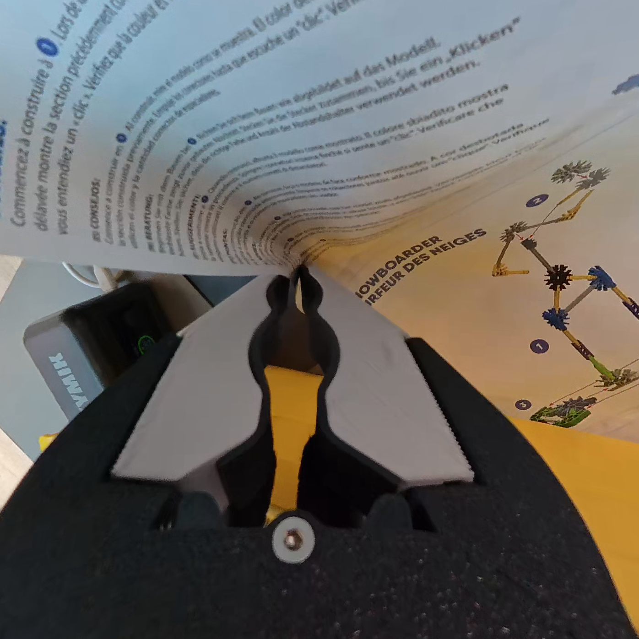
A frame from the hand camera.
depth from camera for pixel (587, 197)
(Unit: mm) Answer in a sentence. Measured from the camera, pixel (587, 197) is 149 millimeters away.
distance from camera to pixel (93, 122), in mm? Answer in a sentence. The estimated depth of pixel (93, 122) from the camera is 61 millimeters.
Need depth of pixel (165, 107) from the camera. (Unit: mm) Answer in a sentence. Seen from the camera, pixel (165, 107) lies at a depth of 62 millimeters.
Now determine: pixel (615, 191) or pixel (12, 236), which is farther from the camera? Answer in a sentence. Between pixel (615, 191) and pixel (12, 236), the one lying at greater depth is pixel (615, 191).
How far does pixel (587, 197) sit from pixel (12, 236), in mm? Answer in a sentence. A string stretched from pixel (12, 236) to pixel (587, 197) would measure 185 millimeters.
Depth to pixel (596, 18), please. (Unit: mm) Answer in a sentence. The camera sees pixel (596, 18) at a depth of 62 millimeters.
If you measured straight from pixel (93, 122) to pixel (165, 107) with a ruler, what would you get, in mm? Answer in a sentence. The distance of pixel (93, 122) from pixel (165, 107) is about 13 millimeters.
